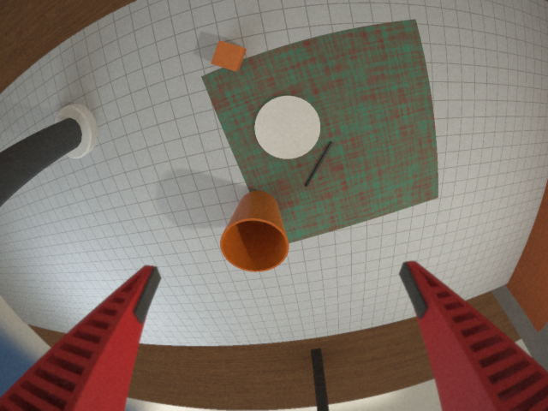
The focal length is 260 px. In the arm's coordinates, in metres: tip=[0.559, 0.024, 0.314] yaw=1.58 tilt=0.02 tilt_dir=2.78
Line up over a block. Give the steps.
Block: at (229, 56)
Going straight down, the gripper lands at: (276, 121)
Gap right in the image ≈ -0.055 m
Gap up in the image ≈ 0.091 m
Image right, in the arm's axes = (cos(yaw), sin(yaw)) = (cos(1.58), sin(1.58)) = (-0.009, 1.000)
Image up, in the arm's axes = (-sin(yaw), cos(yaw)) = (-1.000, -0.009)
Move = gap right × image right + gap up × image up = -0.055 × (-0.009, 1.000) + 0.091 × (-1.000, -0.009) = (-0.091, -0.056) m
Target = tip + move = (0.559, 0.024) + (-0.091, -0.056) = (0.468, -0.032) m
Length of the move = √((-0.091)² + (-0.056)²) = 0.107 m
Lined up to begin with (within 0.02 m)? 0.107 ≥ 0.02, so no
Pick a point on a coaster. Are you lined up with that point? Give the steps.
Coaster: at (287, 127)
Going straight down, the gripper lands at: (276, 121)
Gap right in the image ≈ 0.015 m
Gap up in the image ≈ -0.008 m
Image right, in the arm's axes = (cos(yaw), sin(yaw)) = (cos(1.58), sin(1.58)) = (-0.009, 1.000)
Image up, in the arm's axes = (-sin(yaw), cos(yaw)) = (-1.000, -0.009)
Move = gap right × image right + gap up × image up = 0.015 × (-0.009, 1.000) + (-0.008) × (-1.000, -0.009) = (0.008, 0.015) m
Target = tip + move = (0.559, 0.024) + (0.008, 0.015) = (0.567, 0.039) m
Length of the move = √(0.008² + 0.015²) = 0.017 m
Lined up (within 0.02 m)? 0.017 < 0.02, so yes
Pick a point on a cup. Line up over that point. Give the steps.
Cup: at (255, 236)
Going straight down, the gripper lands at: (276, 121)
Gap right in the image ≈ -0.035 m
Gap up in the image ≈ -0.169 m
Image right, in the arm's axes = (cos(yaw), sin(yaw)) = (cos(1.58), sin(1.58)) = (-0.009, 1.000)
Image up, in the arm's axes = (-sin(yaw), cos(yaw)) = (-1.000, -0.009)
Move = gap right × image right + gap up × image up = -0.035 × (-0.009, 1.000) + (-0.169) × (-1.000, -0.009) = (0.169, -0.033) m
Target = tip + move = (0.559, 0.024) + (0.169, -0.033) = (0.728, -0.009) m
Length of the move = √(0.169² + (-0.033)²) = 0.172 m
Lined up to begin with (within 0.02 m)? 0.172 ≥ 0.02, so no
